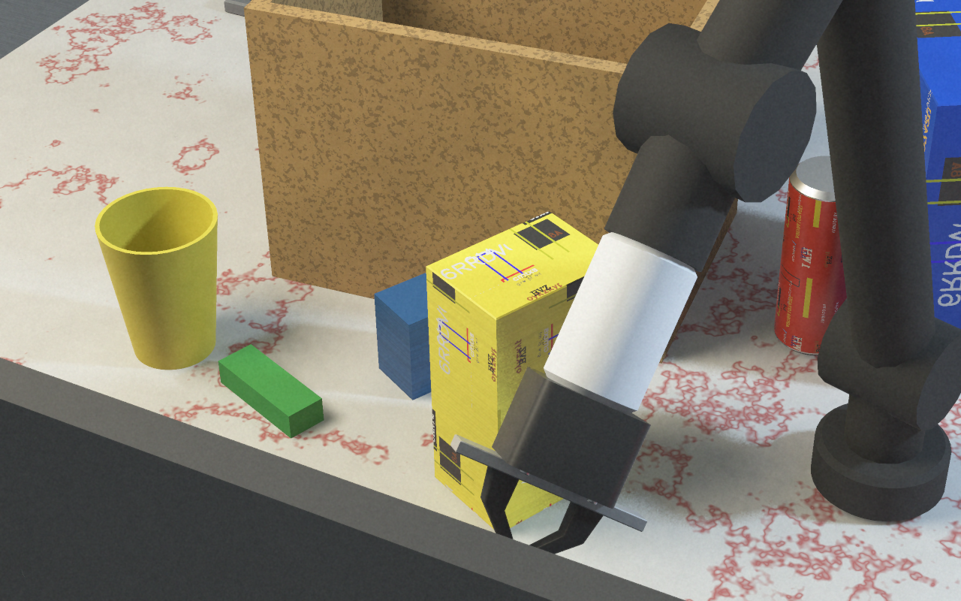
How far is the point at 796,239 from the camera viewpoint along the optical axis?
1.182 m

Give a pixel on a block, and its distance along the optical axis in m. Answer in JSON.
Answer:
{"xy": [271, 391], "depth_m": 1.181}

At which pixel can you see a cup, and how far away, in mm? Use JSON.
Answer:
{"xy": [167, 279], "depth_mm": 1176}

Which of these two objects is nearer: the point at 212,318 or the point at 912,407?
the point at 912,407

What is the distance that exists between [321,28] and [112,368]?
278 mm

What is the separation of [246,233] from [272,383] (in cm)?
21.2

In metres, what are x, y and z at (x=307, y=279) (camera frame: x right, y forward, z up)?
(-0.127, 1.308, 0.015)

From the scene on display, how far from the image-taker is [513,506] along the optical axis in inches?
42.91

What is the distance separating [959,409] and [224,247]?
55.0 centimetres

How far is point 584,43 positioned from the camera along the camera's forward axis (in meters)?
1.327

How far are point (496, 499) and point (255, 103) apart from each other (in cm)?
50.0

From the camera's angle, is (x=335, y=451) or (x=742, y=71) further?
(x=335, y=451)

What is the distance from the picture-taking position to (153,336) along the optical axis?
47.64 inches

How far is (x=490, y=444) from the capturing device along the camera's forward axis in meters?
1.058

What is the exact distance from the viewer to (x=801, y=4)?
0.791 metres

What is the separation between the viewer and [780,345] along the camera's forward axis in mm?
1242

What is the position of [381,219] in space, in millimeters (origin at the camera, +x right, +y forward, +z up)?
(-70, 1249, 57)

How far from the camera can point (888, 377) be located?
1.041 m

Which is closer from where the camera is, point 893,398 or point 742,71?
point 742,71
